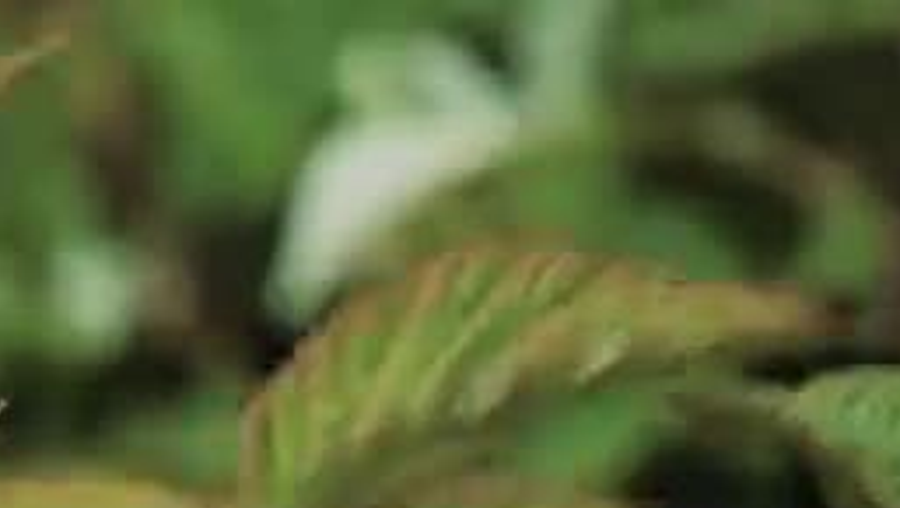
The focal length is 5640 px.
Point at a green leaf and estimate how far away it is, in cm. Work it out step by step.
Position in the image: (481, 362)
Opposite edges: (250, 425), (796, 299)
Size in the image = sqrt((796 - 250)**2 + (425 - 299)**2) = 560 px
Physical size ~ 4.8 cm
Distance from the camera = focal length * physical size / size in the image = 5640 * 4.8 / 560 = 48.3 cm
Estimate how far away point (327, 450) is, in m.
0.48
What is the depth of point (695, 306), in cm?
48.0
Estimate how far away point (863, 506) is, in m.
0.52
